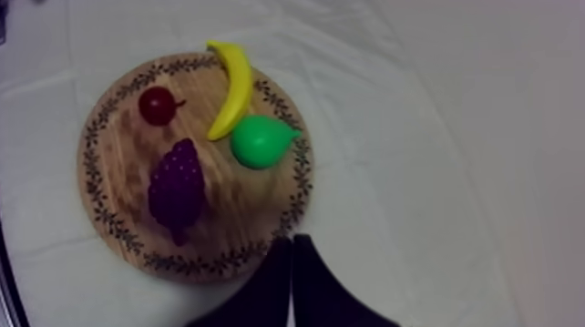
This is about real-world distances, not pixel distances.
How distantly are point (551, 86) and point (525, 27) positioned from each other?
0.405ft

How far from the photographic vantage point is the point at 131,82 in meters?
0.422

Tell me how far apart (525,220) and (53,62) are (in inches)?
29.61

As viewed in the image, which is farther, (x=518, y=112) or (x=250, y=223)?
(x=518, y=112)

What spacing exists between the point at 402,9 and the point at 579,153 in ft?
1.312

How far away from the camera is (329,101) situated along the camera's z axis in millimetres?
491

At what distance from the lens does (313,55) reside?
0.507 metres

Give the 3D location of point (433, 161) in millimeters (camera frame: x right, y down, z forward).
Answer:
(212, -3, 507)

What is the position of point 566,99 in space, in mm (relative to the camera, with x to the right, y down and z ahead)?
(461, -109, 461)

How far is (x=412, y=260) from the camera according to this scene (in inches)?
17.96

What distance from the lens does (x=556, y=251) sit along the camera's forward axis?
438 millimetres

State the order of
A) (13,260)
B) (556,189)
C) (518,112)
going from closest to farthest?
(13,260), (556,189), (518,112)

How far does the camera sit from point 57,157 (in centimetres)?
37.7

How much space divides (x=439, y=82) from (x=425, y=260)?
11.32 inches

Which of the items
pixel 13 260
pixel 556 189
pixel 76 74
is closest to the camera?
pixel 13 260

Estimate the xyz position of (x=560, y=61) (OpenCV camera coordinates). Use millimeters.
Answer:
(464, -179, 468)

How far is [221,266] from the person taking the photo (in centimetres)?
38.6

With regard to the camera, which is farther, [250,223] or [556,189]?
[556,189]

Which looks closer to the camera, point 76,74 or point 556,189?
point 76,74

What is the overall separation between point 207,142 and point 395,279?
30.2 centimetres

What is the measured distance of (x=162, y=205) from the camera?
1.164 feet

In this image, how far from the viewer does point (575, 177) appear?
44.5 centimetres

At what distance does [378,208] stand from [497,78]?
0.312 m
